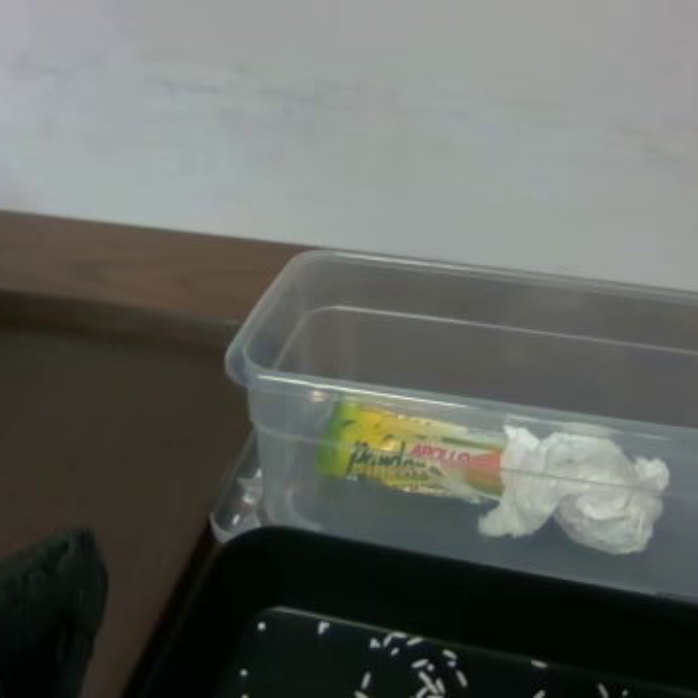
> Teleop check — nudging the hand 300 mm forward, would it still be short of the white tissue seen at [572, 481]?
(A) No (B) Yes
(A) No
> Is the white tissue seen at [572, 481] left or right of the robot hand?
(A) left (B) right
(B) right
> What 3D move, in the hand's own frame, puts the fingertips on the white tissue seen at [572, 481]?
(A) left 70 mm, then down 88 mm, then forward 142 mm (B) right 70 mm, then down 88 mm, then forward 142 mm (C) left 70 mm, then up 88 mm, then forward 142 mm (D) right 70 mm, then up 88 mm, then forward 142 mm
(B) right 70 mm, then down 88 mm, then forward 142 mm
